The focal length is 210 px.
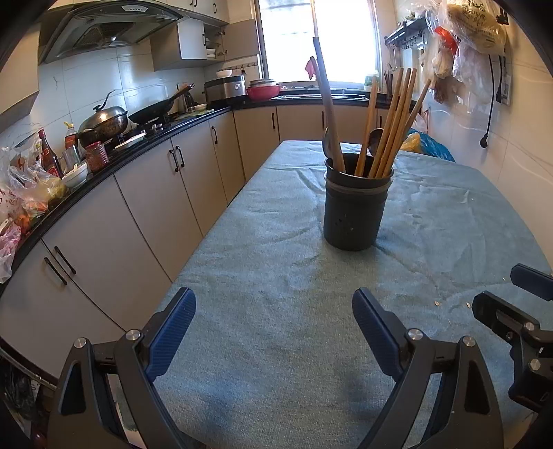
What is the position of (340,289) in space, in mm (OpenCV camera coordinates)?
(70, 62, 212)

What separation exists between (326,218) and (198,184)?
113.9 cm

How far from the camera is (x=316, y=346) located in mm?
166

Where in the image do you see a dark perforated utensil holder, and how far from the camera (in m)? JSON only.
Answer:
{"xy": [354, 207], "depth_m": 0.214}

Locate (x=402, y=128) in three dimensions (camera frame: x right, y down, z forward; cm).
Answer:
(14.1, -11.4, 18.4)

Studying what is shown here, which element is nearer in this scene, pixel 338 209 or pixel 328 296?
pixel 328 296

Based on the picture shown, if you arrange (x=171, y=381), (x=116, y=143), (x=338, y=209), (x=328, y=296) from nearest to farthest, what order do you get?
1. (x=171, y=381)
2. (x=328, y=296)
3. (x=338, y=209)
4. (x=116, y=143)

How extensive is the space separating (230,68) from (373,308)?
2.348 m

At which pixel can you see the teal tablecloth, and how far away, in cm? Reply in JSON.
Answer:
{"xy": [277, 276], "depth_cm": 23.4}

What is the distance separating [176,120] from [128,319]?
1.252 metres

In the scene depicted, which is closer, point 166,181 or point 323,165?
point 323,165

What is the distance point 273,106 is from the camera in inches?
54.09

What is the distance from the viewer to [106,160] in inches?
23.23

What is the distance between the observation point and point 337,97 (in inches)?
49.28

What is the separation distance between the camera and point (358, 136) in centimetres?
135.2

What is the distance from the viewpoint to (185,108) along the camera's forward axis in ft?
4.815

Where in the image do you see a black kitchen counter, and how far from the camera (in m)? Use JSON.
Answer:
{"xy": [114, 162], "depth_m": 0.622}

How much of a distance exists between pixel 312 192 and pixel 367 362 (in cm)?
29.0

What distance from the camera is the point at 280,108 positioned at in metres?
1.373

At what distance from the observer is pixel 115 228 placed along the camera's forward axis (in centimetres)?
67.7
